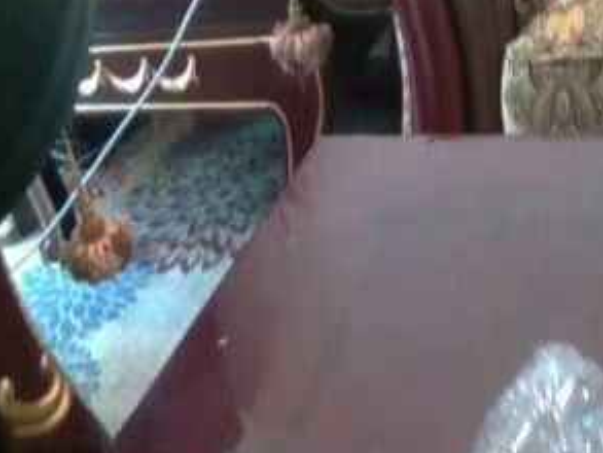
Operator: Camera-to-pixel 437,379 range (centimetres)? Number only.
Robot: 31.8
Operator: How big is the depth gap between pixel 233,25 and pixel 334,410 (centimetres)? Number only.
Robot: 86.1
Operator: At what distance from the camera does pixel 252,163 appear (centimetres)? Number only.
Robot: 174.4
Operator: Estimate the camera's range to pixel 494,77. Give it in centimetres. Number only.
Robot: 91.8
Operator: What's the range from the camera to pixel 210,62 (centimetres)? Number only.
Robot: 123.1
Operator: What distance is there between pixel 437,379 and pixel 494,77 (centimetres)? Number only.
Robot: 66.9
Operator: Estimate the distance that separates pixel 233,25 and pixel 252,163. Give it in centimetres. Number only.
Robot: 58.0
